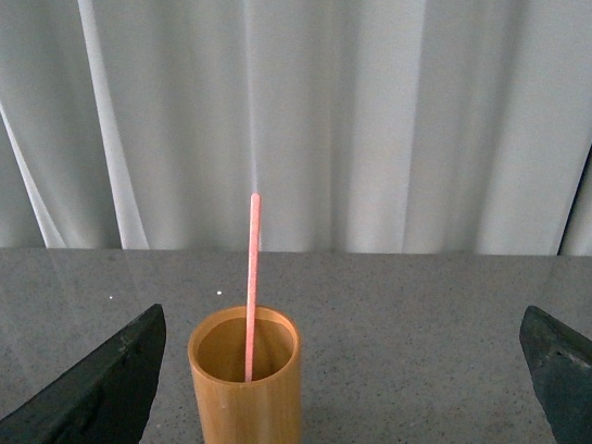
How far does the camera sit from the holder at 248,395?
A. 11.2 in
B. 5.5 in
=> A. 11.2 in
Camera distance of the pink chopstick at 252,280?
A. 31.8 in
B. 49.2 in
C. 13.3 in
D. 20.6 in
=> C. 13.3 in
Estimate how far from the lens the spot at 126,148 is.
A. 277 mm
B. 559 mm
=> B. 559 mm
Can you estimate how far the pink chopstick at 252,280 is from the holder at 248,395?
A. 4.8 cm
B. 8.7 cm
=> B. 8.7 cm
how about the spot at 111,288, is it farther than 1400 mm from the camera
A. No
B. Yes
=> A. No
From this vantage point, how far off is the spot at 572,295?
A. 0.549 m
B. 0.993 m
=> A. 0.549 m
